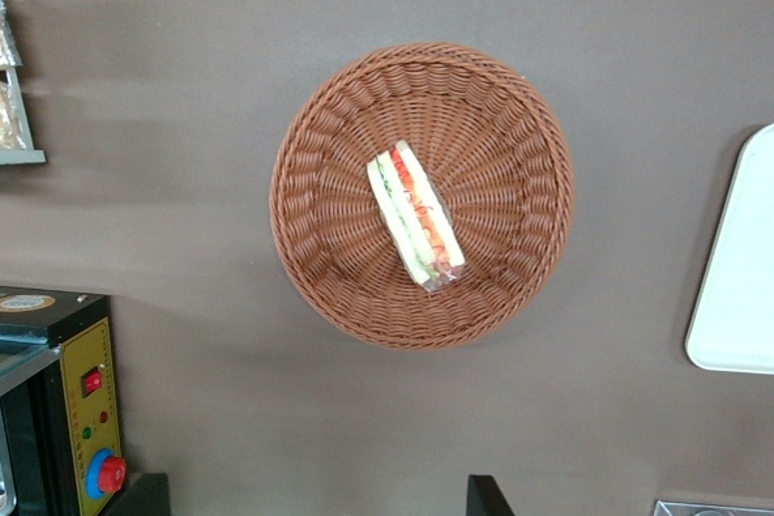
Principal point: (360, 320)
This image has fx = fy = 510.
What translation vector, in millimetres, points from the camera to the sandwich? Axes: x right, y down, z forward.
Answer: (52, -91, 450)
